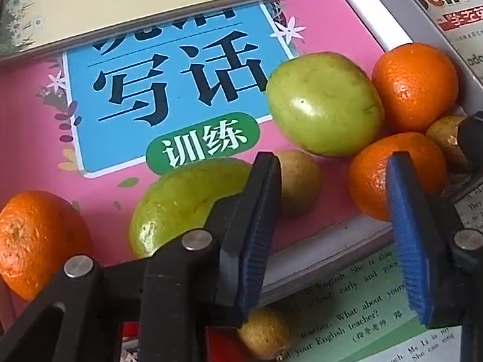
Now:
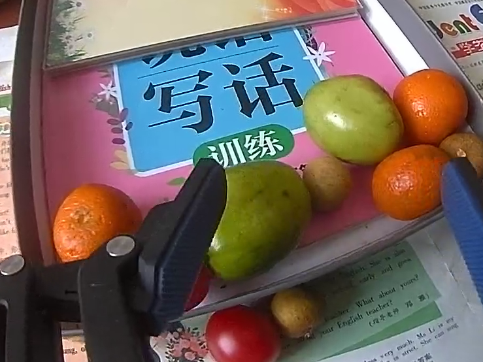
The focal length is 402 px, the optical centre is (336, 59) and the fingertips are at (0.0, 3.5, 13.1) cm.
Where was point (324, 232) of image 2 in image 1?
[294, 238]
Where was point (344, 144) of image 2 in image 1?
[313, 135]
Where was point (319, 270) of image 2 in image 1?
[290, 282]
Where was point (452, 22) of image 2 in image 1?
out of view
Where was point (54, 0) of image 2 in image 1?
out of view
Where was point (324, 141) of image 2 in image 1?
[291, 131]
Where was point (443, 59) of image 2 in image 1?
[429, 31]
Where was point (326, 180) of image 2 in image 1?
[290, 179]
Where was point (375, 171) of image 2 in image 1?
[352, 165]
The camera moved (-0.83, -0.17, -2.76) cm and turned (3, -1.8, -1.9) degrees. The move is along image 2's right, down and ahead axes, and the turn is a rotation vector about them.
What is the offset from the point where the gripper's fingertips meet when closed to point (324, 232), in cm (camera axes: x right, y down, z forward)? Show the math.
Same point in image 1: (294, 238)
Lens distortion: noticeable, but triangulation still works here
With the camera's turn undone = (294, 238) rotated by (-3, 1.8, 1.9) degrees = (299, 262)
Shift in y = 262 − 232 = 30 px
Pixels from centre = 262 − 59 = 203 px
Depth = (focal length × move down − pixels from centre × move ahead) ÷ shift = (402 × (-0.17) − 203 × (-2.76)) ÷ 30 = (-68.34 − (-560.28)) ÷ 30 = 491.94 ÷ 30 = 16.4 cm
Right of the camera ≈ -0.5 cm
Down from the camera ≈ 7.6 cm
Offset = (right, down, depth) − fingertips = (-0.5, 7.6, 16.4) − (0.0, 3.5, 13.1) = (-0.5, 4.1, 3.3) cm
Is that point where the fingertips would close? no
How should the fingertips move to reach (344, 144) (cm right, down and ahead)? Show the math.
Same point in image 1: (313, 135)
Lens distortion: small
With the camera's turn undone = (313, 135) rotated by (-3, 1.8, 1.9) degrees = (323, 156)
Shift in x = 323 − 344 = -21 px
Pixels from centre = 323 − 336 = -13 px
Depth = (focal length × move right − pixels from centre × move ahead) ÷ shift = (402 × (-0.83) − (-13) × (-2.76)) ÷ (-21) = (-333.66 − 35.88) ÷ (-21) = -369.54 ÷ (-21) = 17.6 cm
Right of the camera = (x − centre x) × depth ÷ focal length = (344 − 336) × 17.6 ÷ 402 = 0.4 cm
Down from the camera = (y − centre y) × depth ÷ focal length = (144 − 59) × 17.6 ÷ 402 = 3.7 cm
Offset = (right, down, depth) − fingertips = (0.4, 3.7, 17.6) − (0.0, 3.5, 13.1) = (0.4, 0.2, 4.5) cm
Is that point where the fingertips would close? no
